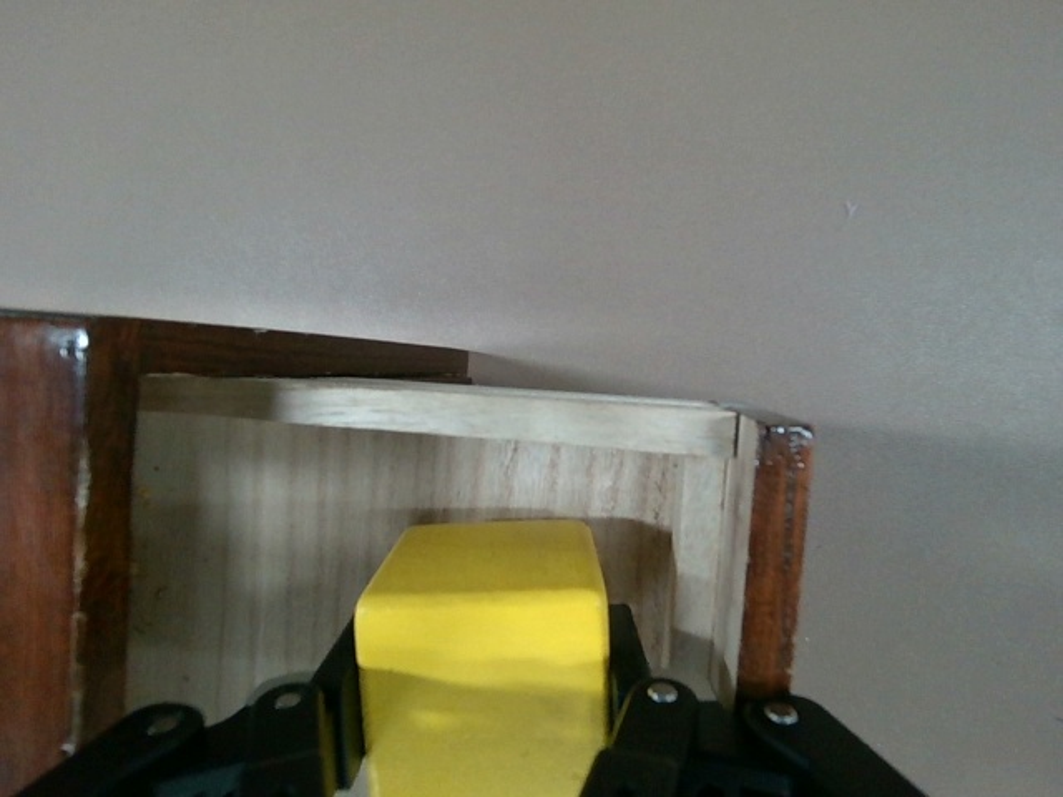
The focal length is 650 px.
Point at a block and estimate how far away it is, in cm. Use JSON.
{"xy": [482, 640], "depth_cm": 12.6}
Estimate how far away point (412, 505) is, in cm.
17.2
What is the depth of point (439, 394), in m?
0.133
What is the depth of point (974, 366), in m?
0.274
